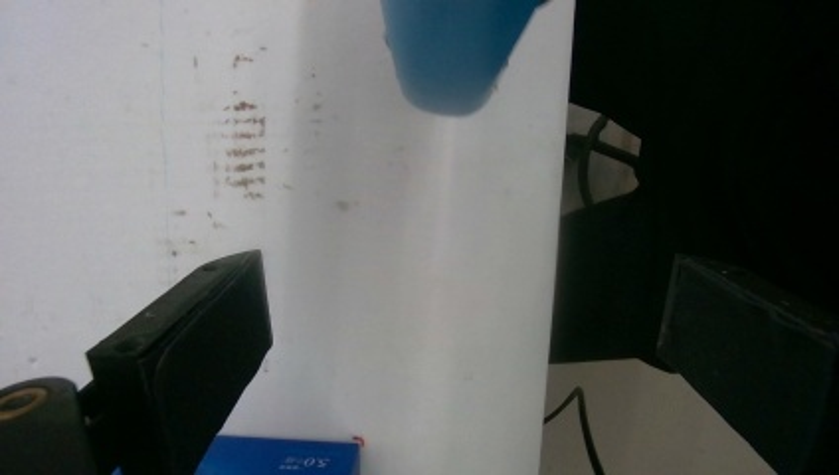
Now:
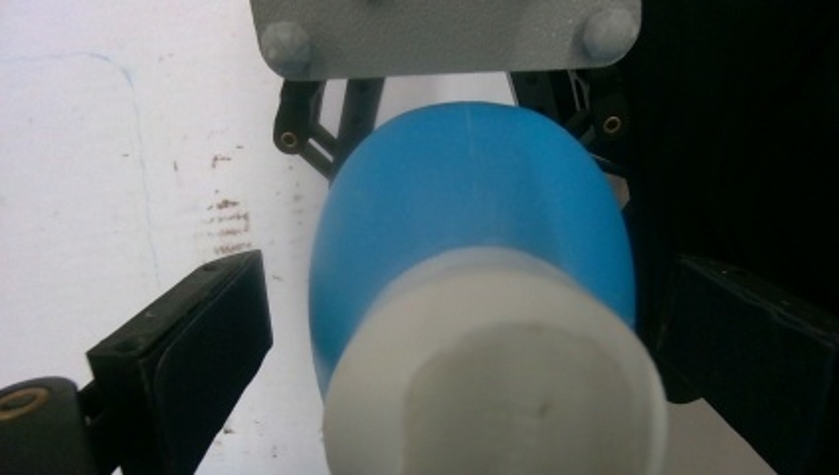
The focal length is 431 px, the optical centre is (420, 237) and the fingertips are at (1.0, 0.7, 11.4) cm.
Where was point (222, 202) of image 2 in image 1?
[239, 104]
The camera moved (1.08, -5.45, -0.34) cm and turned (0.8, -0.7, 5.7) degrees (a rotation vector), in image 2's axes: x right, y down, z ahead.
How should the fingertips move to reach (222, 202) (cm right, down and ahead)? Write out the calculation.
Same point in image 1: (239, 104)
Lens distortion: small
Without the rotation = (239, 104) rotated by (-0.8, 0.7, -5.7) degrees = (234, 129)
Parallax in y = 129 − 202 = -73 px
Pixels from centre = 129 − 237 = -108 px
Depth = (focal length × move down − pixels from centre × move ahead) ÷ parallax = (431 × (-5.45) − (-108) × (-0.34)) ÷ (-73) = (-2348.95 − 36.72) ÷ (-73) = -2385.67 ÷ (-73) = 32.7 cm
Right of the camera = (x − centre x) × depth ÷ focal length = (222 − 420) × 32.7 ÷ 431 = -15.0 cm
Down from the camera = (y − centre y) × depth ÷ focal length = (202 − 237) × 32.7 ÷ 431 = -2.7 cm
Offset = (right, down, depth) − fingertips = (-15.0, -2.7, 32.7) − (1.0, 0.7, 11.4) = (-16.0, -3.4, 21.3) cm
If I closed now, would that point be between the fingertips? no
